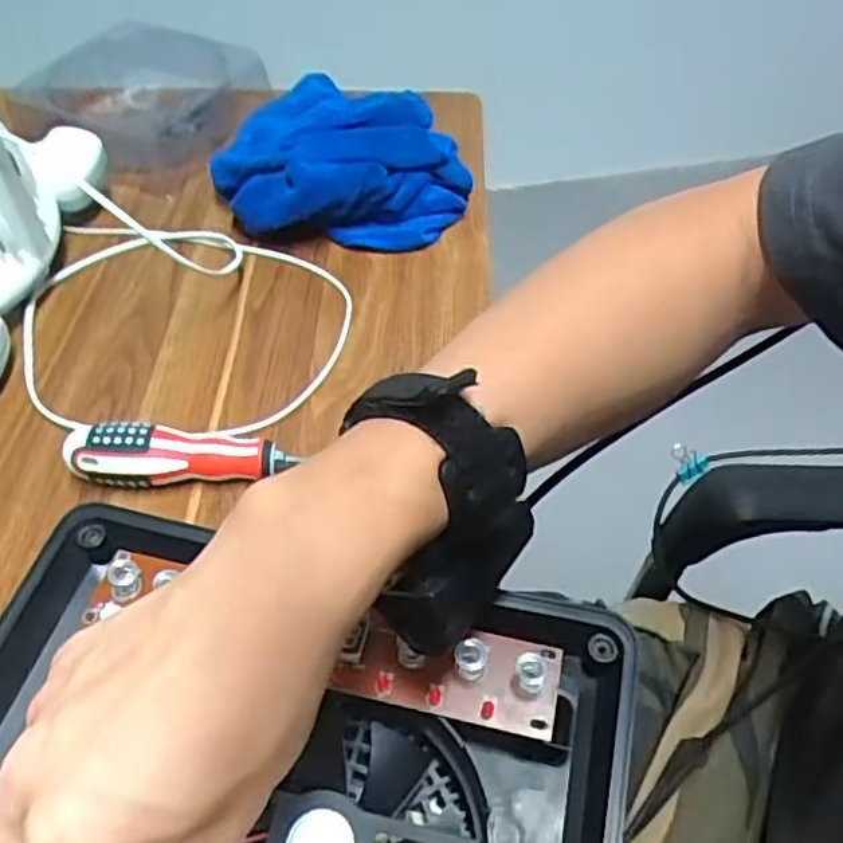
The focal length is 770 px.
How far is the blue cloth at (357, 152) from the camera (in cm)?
60.0
